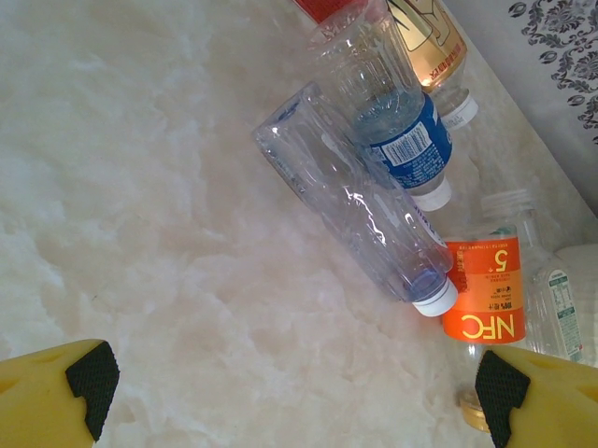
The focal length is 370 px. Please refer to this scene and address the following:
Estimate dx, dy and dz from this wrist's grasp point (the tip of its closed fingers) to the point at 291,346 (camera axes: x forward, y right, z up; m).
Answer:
(0.148, -0.001, -0.045)

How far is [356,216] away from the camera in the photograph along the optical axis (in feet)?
0.79

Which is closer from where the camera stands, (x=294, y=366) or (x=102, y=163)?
(x=102, y=163)

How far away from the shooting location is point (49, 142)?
0.19 meters

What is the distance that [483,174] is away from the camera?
14.31 inches

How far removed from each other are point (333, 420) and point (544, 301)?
194mm

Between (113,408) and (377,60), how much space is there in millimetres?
243

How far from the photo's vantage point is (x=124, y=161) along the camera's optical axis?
20.6cm

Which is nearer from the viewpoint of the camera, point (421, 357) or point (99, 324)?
point (99, 324)

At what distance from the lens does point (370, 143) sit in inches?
9.44

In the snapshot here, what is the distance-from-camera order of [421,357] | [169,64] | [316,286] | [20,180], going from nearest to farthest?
[20,180] → [169,64] → [316,286] → [421,357]

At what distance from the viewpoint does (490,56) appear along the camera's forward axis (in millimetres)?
392

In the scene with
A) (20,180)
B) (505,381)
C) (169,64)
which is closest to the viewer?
(505,381)

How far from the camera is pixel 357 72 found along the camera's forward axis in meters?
0.22

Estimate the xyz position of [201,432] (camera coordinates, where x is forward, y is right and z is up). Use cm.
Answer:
(20.8, -5.2, -11.7)

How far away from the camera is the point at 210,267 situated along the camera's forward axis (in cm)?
22.2

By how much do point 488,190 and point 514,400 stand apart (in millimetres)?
329

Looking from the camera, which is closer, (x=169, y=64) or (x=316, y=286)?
(x=169, y=64)

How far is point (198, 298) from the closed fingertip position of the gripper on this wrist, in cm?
13.5

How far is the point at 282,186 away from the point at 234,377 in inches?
4.98

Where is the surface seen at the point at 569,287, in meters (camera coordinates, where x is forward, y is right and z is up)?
(0.305, 0.232, -0.051)

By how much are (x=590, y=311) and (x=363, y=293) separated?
0.706ft

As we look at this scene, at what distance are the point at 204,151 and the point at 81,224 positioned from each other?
81 mm

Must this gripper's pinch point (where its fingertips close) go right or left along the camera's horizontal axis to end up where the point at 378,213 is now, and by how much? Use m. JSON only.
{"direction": "right", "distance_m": 0.055}

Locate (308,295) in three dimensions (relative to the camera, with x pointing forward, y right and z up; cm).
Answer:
(25.2, 1.1, -4.7)

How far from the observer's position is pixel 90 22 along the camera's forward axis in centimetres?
20.6

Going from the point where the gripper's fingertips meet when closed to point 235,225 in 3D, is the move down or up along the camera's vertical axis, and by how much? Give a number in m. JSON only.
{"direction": "up", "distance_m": 0.035}
